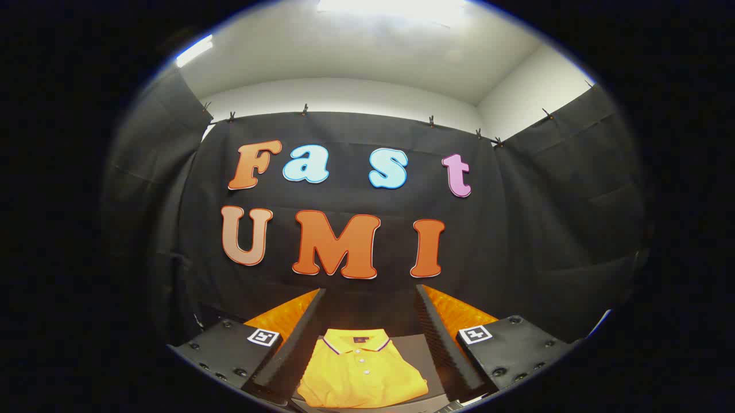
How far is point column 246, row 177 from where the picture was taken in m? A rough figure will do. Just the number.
0.84

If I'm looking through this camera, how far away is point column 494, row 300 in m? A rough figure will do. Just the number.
0.78

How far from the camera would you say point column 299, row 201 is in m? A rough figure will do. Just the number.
0.83

